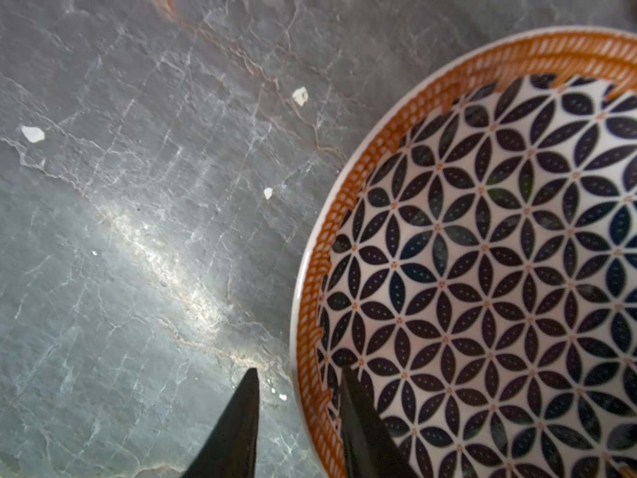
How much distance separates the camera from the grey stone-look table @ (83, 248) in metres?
0.112 metres
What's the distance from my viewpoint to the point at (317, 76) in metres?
0.121 metres
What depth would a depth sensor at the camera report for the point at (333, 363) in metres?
0.125 metres
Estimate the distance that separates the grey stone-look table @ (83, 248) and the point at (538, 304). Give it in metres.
0.220 metres
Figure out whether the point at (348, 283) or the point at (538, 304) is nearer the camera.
the point at (348, 283)
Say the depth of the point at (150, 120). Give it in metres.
0.111 metres
